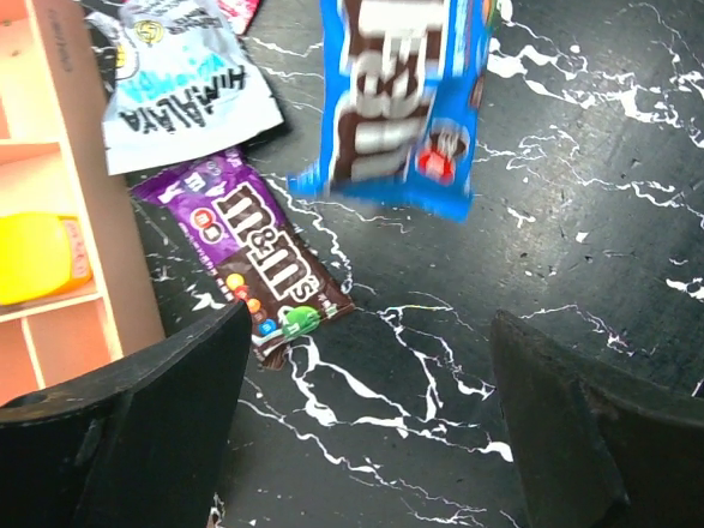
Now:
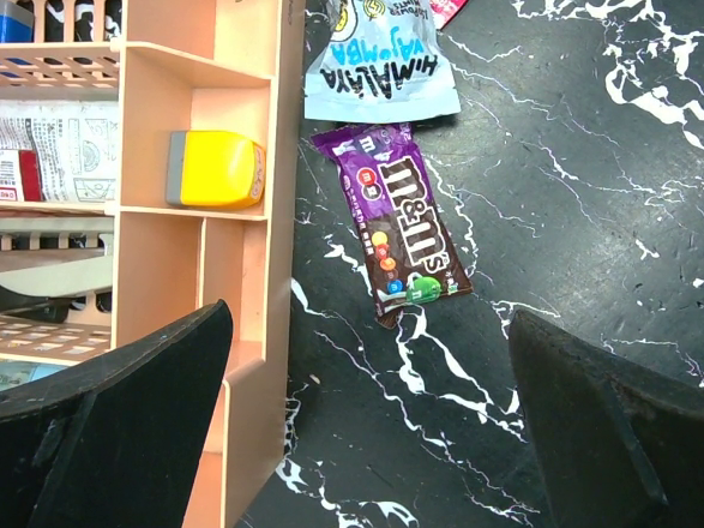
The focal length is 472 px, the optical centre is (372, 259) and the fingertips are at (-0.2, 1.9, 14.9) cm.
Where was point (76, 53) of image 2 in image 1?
out of view
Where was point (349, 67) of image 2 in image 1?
[149, 103]
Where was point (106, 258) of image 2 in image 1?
out of view
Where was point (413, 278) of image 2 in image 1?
[284, 312]
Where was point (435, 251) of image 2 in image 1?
[300, 277]
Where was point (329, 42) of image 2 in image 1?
[116, 81]
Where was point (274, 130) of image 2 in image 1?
[80, 196]
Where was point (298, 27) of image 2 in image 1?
[87, 69]
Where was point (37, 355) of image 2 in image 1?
out of view
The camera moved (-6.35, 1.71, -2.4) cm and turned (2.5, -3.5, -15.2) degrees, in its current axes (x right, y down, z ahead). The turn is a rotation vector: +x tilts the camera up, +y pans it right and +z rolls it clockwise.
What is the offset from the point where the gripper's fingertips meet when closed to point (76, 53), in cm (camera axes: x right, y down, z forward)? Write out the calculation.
In image 1: out of view, so can't triangulate
Estimated depth ≈ 24.0 cm
Right of the camera ≈ -15.3 cm
Down from the camera ≈ -10.7 cm
Offset = (right, down, depth) − fingertips = (-15.3, -10.7, 24.0) − (-0.2, 1.9, 14.9) = (-15.1, -12.6, 9.1) cm
Would closing now pinch that exact spot? no
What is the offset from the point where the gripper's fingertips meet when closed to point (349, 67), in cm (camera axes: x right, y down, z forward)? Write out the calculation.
In image 1: (149, 103)
Lens distortion: small
Without the rotation = (149, 103) rotated by (-2.5, 3.5, 15.2) degrees = (230, 82)
Disparity in x = 230 − 349 = -119 px
Pixels from centre = 230 − 372 = -142 px
Depth = (focal length × move right − pixels from centre × move ahead) ÷ disparity = (472 × (-6.35) − (-142) × (-2.4)) ÷ (-119) = (-2997.2 − 340.8) ÷ (-119) = -3338 ÷ (-119) = 28.1 cm
Right of the camera = (x − centre x) × depth ÷ focal length = (349 − 372) × 28.1 ÷ 472 = -1.4 cm
Down from the camera = (y − centre y) × depth ÷ focal length = (67 − 259) × 28.1 ÷ 472 = -11.4 cm
Offset = (right, down, depth) − fingertips = (-1.4, -11.4, 28.1) − (-0.2, 1.9, 14.9) = (-1.2, -13.3, 13.2) cm
Would closing now pinch that exact spot? no
